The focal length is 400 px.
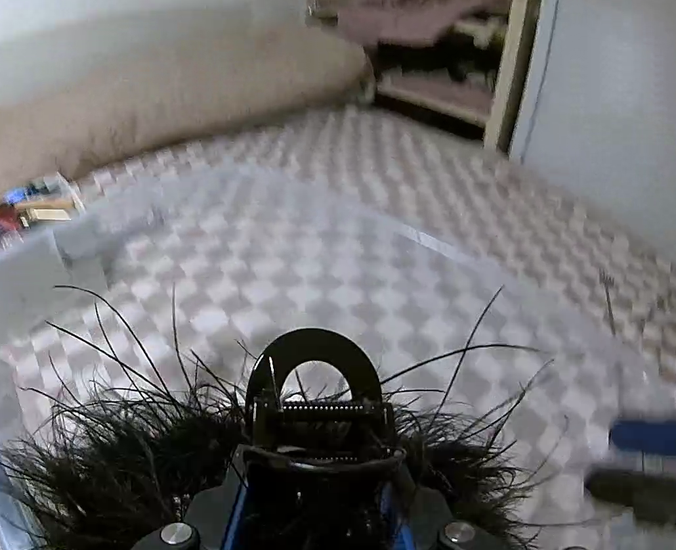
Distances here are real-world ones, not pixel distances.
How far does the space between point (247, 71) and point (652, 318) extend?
3.480 ft

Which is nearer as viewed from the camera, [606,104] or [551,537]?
[551,537]

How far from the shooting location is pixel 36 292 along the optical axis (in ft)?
0.746

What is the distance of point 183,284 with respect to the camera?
50.9 centimetres

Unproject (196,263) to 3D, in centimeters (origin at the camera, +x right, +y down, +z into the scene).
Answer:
(-19.8, -2.0, 54.8)

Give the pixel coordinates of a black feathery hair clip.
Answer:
(121,463)

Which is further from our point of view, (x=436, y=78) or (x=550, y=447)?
(x=436, y=78)

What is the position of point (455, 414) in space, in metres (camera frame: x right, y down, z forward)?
(0.116, 0.131, 0.362)

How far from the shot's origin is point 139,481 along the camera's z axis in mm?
103

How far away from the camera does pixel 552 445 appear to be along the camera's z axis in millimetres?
342

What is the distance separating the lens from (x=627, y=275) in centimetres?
61.9

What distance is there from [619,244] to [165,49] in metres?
1.257

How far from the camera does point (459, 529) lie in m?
0.069

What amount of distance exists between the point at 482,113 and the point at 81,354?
1124 mm

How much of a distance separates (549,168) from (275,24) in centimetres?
102.4

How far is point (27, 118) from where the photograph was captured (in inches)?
27.38

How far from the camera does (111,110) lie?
76.0cm

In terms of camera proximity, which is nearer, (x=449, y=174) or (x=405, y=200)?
(x=405, y=200)
